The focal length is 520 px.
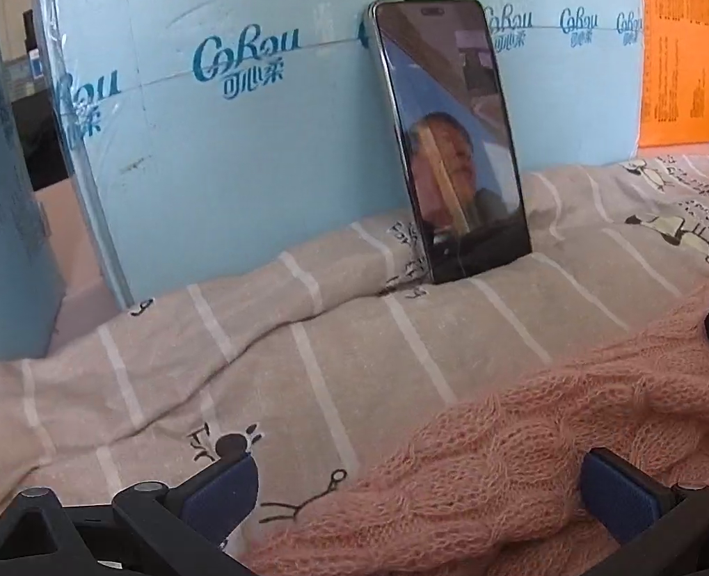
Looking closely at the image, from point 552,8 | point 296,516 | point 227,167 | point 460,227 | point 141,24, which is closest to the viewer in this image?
point 296,516

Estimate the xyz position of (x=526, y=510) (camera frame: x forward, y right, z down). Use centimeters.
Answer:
(12.2, 4.4, 5.9)

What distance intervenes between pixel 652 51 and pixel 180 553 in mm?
609

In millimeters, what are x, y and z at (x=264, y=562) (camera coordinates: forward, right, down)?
(113, -24, 66)

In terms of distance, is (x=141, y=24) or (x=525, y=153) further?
(x=525, y=153)

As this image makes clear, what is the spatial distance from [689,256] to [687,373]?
12.9 centimetres

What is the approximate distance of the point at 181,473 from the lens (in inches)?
7.08

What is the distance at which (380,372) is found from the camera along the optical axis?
214 mm

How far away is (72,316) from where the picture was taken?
0.332 metres

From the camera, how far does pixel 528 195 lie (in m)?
0.320

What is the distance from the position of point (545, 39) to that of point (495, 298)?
20.8cm

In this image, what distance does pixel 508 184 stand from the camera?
0.283 metres

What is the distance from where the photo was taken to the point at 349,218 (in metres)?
0.281

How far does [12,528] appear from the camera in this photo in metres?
0.073

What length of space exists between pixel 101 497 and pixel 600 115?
43.6cm

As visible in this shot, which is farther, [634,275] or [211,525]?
[634,275]

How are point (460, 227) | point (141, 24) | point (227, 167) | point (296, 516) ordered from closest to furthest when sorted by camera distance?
point (296, 516) < point (141, 24) < point (227, 167) < point (460, 227)

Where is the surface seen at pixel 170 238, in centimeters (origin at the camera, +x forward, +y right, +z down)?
(23.1, -8.6, -2.4)

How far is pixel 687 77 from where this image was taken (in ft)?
1.592

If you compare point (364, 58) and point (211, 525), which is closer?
point (211, 525)

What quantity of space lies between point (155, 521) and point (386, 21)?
24.3 cm

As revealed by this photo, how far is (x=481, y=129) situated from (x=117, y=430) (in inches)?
9.26

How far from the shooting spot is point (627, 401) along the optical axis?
0.468ft
